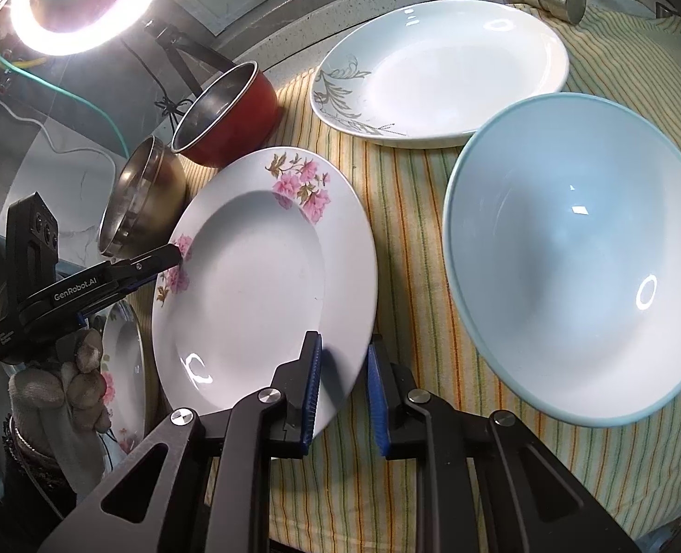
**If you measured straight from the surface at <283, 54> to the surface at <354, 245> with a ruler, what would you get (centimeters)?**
39.3 centimeters

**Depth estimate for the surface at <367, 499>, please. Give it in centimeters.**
11.7 centimeters

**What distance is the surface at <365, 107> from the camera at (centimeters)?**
17.6 centimeters

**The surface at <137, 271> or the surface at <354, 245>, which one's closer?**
the surface at <354, 245>

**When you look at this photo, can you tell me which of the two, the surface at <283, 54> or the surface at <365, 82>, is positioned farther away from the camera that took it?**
the surface at <283, 54>

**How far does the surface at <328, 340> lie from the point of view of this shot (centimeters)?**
12.5 centimeters

